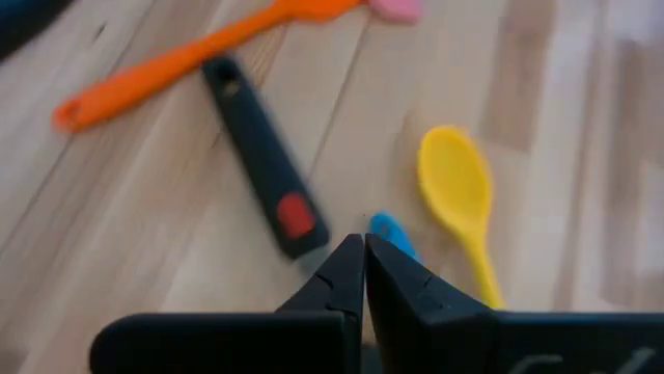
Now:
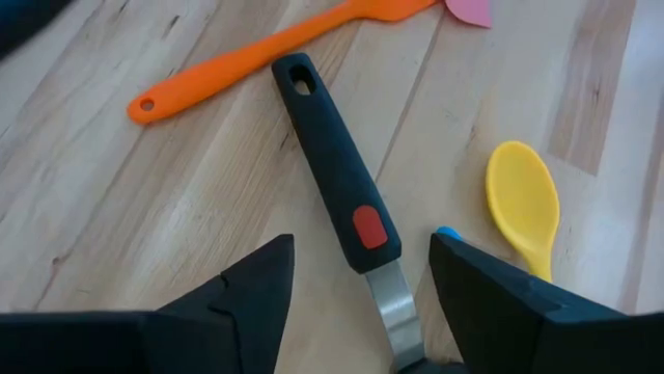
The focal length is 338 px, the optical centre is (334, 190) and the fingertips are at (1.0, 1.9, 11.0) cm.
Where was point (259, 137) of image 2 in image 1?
[192, 136]
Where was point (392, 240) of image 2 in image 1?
[319, 226]
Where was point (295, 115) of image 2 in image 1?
[225, 114]
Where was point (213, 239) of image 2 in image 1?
[148, 237]
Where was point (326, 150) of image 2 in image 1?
[253, 143]
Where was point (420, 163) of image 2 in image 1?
[355, 152]
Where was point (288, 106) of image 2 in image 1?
[220, 105]
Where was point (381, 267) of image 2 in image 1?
[312, 251]
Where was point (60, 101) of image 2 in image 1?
out of view
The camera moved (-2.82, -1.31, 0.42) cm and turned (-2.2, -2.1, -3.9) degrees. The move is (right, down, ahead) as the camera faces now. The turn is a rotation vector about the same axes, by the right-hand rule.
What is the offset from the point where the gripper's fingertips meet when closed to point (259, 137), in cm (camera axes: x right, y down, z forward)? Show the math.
Match in image 1: (192, 136)
Lens distortion: small
Corrected for the turn = (192, 136) rotated by (2.2, 2.1, 3.9) degrees = (210, 114)
Shift in x = 210 - 259 = -49 px
Pixels from centre = 210 - 334 = -124 px
Depth = (focal length · move right - pixels from centre · move ahead) / shift = (338 · (-2.82) - (-124) · 0.42) / (-49) = (-953.16 - (-52.08)) / (-49) = -901.08 / (-49) = 18.4 cm
Right of the camera = (x - centre x) · depth / focal length = (259 - 334) · 18.4 / 338 = -4.1 cm
Down from the camera = (y - centre y) · depth / focal length = (137 - 190) · 18.4 / 338 = -2.9 cm
Offset = (right, down, depth) - fingertips = (-4.1, -2.9, 18.4) - (1.0, 1.9, 11.0) = (-5.1, -4.8, 7.4) cm
Between the fingers? no
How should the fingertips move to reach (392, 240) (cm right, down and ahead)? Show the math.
Match in image 1: (319, 226)
Lens distortion: small
Corrected for the turn = (319, 226) rotated by (2.2, 2.1, 3.9) degrees = (329, 212)
Shift in x = 329 - 392 = -63 px
Pixels from centre = 329 - 334 = -5 px
Depth = (focal length · move right - pixels from centre · move ahead) / shift = (338 · (-2.82) - (-5) · 0.42) / (-63) = (-953.16 - (-2.1)) / (-63) = -951.06 / (-63) = 15.1 cm
Right of the camera = (x - centre x) · depth / focal length = (392 - 334) · 15.1 / 338 = 2.6 cm
Down from the camera = (y - centre y) · depth / focal length = (240 - 190) · 15.1 / 338 = 2.2 cm
Offset = (right, down, depth) - fingertips = (2.6, 2.2, 15.1) - (1.0, 1.9, 11.0) = (1.6, 0.3, 4.1) cm
Between the fingers? no
